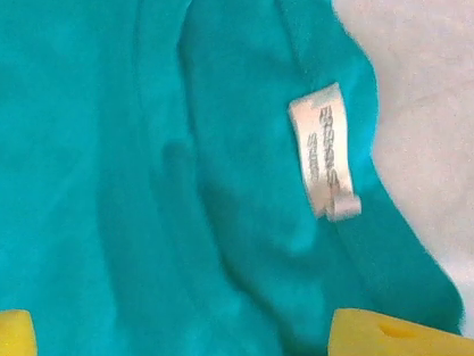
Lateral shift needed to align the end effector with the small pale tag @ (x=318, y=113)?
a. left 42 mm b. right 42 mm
b.

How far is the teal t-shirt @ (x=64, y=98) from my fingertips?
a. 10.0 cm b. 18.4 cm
a.

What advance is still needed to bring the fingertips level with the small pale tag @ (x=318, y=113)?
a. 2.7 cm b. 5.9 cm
b.

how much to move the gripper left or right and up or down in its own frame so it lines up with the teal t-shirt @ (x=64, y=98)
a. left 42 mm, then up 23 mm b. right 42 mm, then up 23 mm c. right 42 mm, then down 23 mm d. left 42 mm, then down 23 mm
a.

